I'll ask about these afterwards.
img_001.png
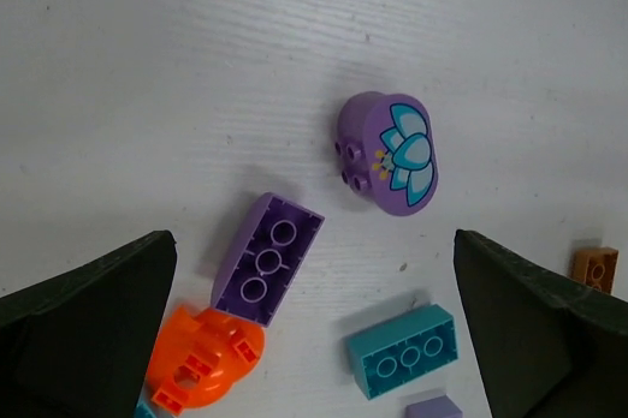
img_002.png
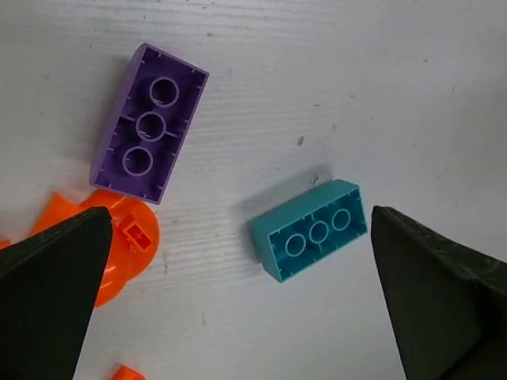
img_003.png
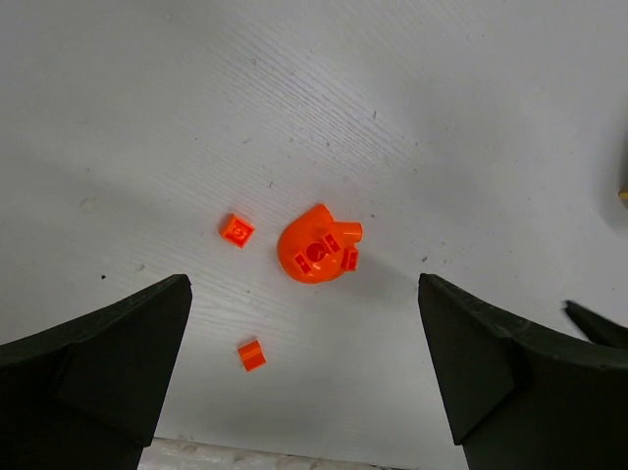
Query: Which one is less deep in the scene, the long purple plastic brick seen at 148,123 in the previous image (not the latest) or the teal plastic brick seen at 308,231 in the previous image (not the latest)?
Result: It looks like the long purple plastic brick is nearer.
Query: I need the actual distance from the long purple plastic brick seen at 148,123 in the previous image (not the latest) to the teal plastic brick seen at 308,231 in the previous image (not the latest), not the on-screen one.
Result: That's roughly 10.5 cm.
